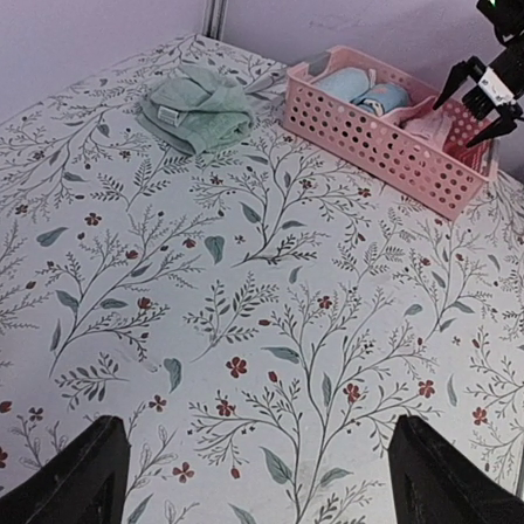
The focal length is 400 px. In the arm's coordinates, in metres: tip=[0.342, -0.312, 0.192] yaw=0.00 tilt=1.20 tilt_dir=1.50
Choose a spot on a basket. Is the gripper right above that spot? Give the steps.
Basket: at (442, 179)
Spot straight below the gripper: (207, 498)
Offset right in the picture: about 0.255 m
Offset up in the picture: about 0.335 m
Picture right, in the arm's axes = (cos(yaw), sin(yaw)) = (cos(0.00), sin(0.00)) = (1.000, 0.000)
Picture up, in the arm's axes = (-sin(yaw), cos(yaw)) = (0.000, 1.000)
Move = offset right * picture right + offset up * picture up = 0.255 * (1.000, 0.000) + 0.335 * (0.000, 1.000) = (0.255, 0.335) m
New position = tip + move = (0.342, -0.312) + (0.255, 0.335) = (0.597, 0.023) m
Length of the move = sqrt(0.255^2 + 0.335^2) = 0.421 m
Lined up (within 0.02 m)? 0.421 >= 0.02, so no
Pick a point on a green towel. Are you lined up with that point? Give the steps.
Green towel: at (206, 105)
Spot straight below the gripper: (207, 498)
Offset right in the picture: about -0.038 m
Offset up in the picture: about 0.387 m
Picture right, in the arm's axes = (cos(yaw), sin(yaw)) = (cos(0.00), sin(0.00)) = (1.000, 0.000)
Picture up, in the arm's axes = (-sin(yaw), cos(yaw)) = (0.000, 1.000)
Move = offset right * picture right + offset up * picture up = -0.038 * (1.000, 0.000) + 0.387 * (0.000, 1.000) = (-0.038, 0.387) m
New position = tip + move = (0.342, -0.312) + (-0.038, 0.387) = (0.304, 0.075) m
Length of the move = sqrt((-0.038)^2 + 0.387^2) = 0.389 m
Lined up (within 0.02 m)? 0.389 >= 0.02, so no
